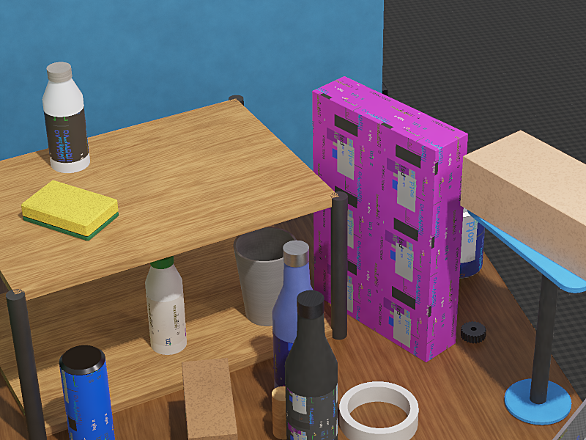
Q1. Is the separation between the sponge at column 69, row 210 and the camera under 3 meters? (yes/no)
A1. yes

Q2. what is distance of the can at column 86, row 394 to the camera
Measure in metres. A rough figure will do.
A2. The can at column 86, row 394 is at a depth of 1.6 meters.

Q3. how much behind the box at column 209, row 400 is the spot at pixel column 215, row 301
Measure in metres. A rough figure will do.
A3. Relative to the box at column 209, row 400, the spot at pixel column 215, row 301 is further back by 0.3 meters.

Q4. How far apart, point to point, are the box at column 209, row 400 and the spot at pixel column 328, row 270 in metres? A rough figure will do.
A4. The spot at pixel column 328, row 270 lies at a distance from the box at column 209, row 400 of about 0.3 meters.

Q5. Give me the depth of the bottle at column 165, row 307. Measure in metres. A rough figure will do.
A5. The z-distance from the camera to the bottle at column 165, row 307 is 1.8 meters.

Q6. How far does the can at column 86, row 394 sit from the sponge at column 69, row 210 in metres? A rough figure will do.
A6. The straight-line distance between the sponge at column 69, row 210 and the can at column 86, row 394 is 0.2 meters.

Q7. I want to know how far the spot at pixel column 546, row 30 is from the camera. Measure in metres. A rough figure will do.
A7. The spot at pixel column 546, row 30 is at a depth of 4.0 meters.

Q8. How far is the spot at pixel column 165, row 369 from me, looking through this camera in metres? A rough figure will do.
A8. The depth at the spot at pixel column 165, row 369 is 1.8 meters.

